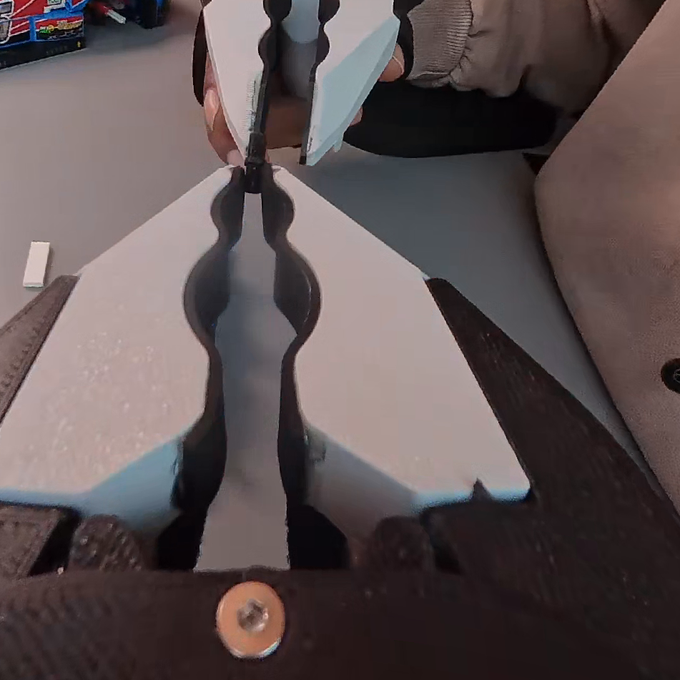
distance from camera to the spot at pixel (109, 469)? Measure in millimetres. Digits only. 67
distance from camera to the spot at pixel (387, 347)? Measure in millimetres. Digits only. 87
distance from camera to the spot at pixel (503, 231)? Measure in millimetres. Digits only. 335
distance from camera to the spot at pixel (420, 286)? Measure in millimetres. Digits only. 98
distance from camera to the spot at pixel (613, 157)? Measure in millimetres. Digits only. 287
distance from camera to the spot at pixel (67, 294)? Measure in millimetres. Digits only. 87
